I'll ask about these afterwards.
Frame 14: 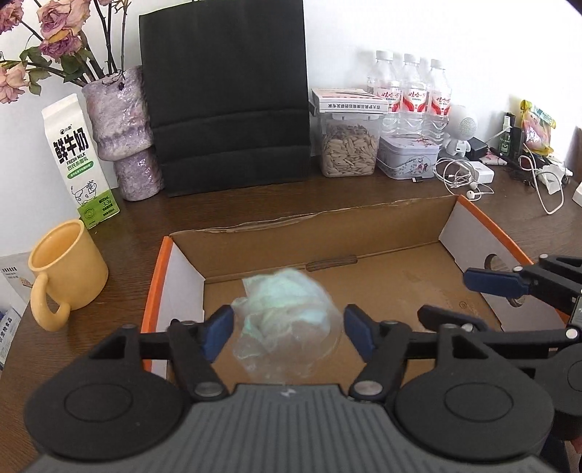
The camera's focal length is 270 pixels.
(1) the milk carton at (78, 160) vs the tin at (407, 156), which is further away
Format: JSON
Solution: {"answer": "tin"}
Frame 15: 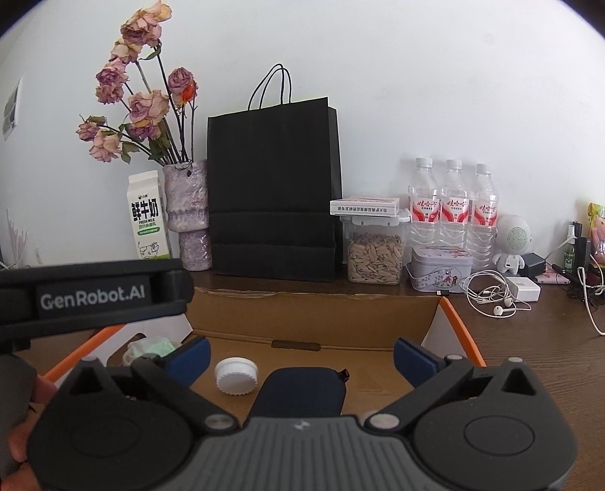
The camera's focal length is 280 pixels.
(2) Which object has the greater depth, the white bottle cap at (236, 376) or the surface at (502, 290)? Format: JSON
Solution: {"answer": "surface at (502, 290)"}
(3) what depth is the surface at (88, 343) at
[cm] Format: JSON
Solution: {"answer_cm": 19.9}
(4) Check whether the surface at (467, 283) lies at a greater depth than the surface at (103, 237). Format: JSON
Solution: {"answer": false}
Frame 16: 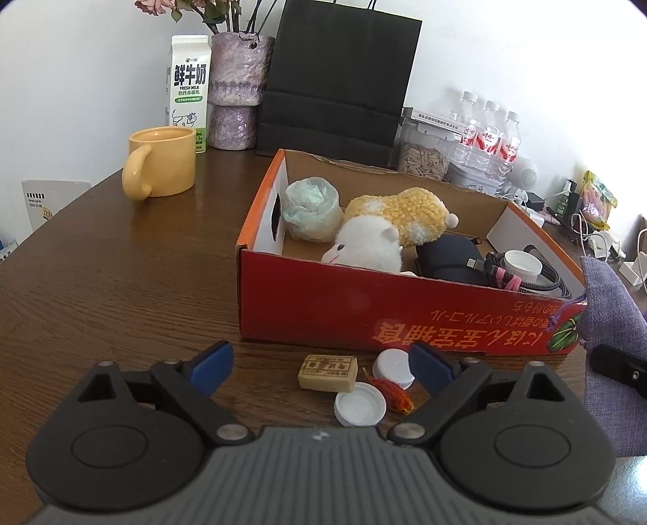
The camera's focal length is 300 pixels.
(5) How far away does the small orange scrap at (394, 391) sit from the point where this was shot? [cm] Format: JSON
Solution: {"answer_cm": 16.8}
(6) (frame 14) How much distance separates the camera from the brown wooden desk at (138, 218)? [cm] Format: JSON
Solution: {"answer_cm": 40.2}
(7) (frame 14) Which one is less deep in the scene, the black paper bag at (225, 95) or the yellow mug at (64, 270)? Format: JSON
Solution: {"answer": "yellow mug"}
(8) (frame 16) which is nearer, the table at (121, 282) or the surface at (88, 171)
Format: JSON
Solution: {"answer": "table at (121, 282)"}
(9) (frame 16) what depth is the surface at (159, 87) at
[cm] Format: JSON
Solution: {"answer_cm": 54.5}
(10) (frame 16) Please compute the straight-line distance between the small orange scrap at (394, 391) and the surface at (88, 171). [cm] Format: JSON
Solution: {"answer_cm": 95.9}
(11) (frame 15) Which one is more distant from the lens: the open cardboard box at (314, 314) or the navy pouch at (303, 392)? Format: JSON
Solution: {"answer": "open cardboard box"}
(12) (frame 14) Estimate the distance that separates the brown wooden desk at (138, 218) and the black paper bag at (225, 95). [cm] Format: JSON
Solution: {"answer_cm": 24.2}
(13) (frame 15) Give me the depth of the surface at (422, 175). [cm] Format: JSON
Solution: {"answer_cm": 47.9}
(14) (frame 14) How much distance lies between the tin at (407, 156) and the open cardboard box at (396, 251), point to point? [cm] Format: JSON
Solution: {"answer_cm": 21.1}
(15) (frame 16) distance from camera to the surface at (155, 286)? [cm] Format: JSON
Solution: {"answer_cm": 21.8}
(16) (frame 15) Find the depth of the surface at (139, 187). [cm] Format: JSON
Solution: {"answer_cm": 49.9}
